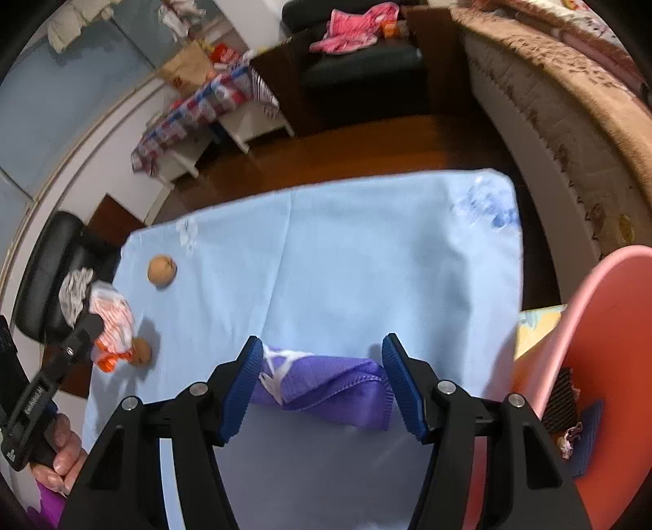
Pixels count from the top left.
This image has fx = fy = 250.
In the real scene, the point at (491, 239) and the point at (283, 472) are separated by twenty centimetres, point to point.
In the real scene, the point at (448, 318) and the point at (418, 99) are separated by one hundred thirteen centimetres, point to point.
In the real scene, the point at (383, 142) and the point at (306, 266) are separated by ninety-nine centimetres, point to point.
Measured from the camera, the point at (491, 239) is thirteen centimetres away.
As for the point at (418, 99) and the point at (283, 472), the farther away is the point at (418, 99).
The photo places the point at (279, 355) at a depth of fifteen centimetres.
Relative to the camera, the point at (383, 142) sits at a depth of ninety-five centimetres.
